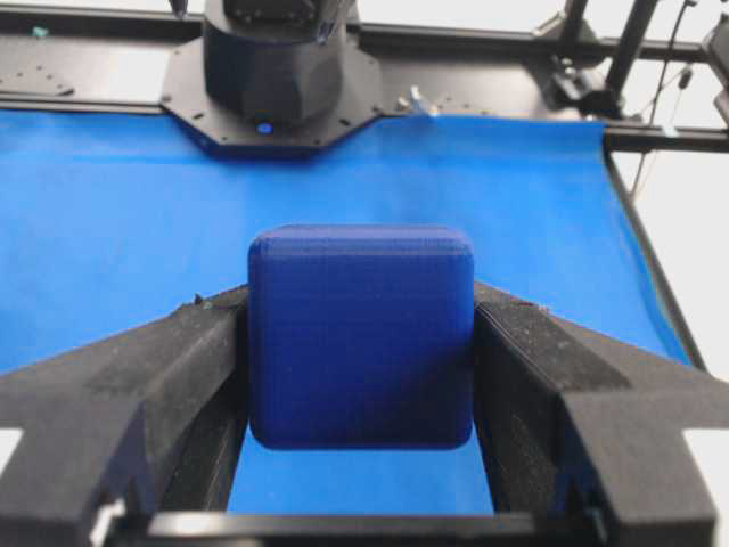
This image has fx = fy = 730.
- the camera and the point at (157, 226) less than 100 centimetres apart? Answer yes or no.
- Yes.
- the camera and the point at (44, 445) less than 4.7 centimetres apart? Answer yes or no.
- No.
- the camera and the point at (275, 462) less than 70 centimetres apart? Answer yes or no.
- Yes.
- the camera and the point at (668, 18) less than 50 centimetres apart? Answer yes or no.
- No.
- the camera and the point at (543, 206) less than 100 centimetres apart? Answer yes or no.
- Yes.
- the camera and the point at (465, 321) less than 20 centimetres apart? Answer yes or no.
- Yes.
